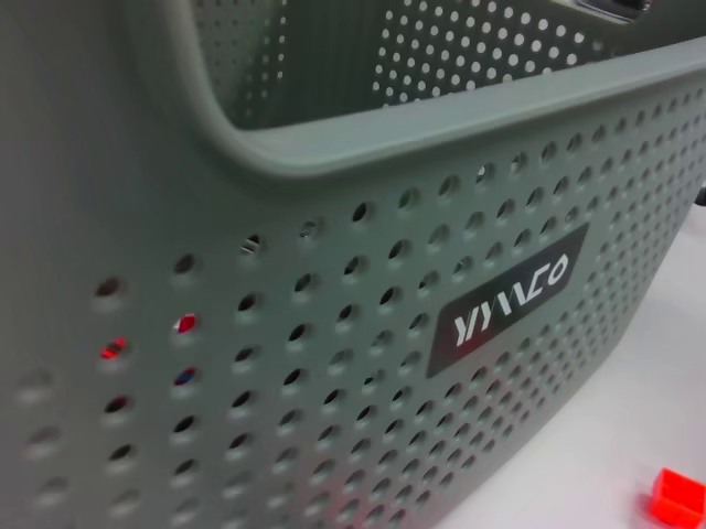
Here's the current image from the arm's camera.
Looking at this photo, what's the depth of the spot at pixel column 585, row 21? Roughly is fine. 31cm
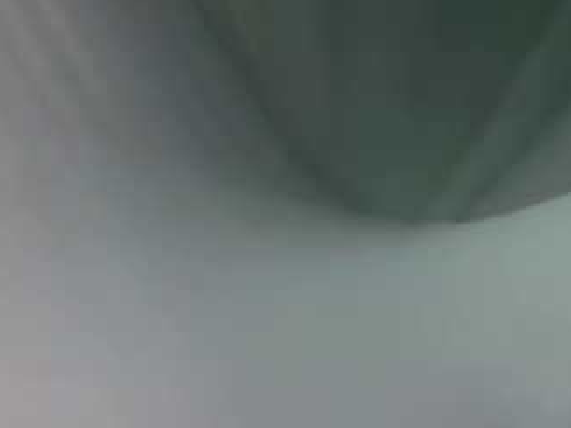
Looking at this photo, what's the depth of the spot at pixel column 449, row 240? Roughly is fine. 23cm
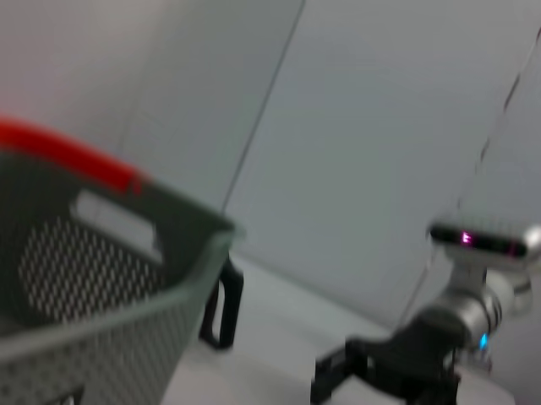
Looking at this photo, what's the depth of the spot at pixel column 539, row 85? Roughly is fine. 82cm
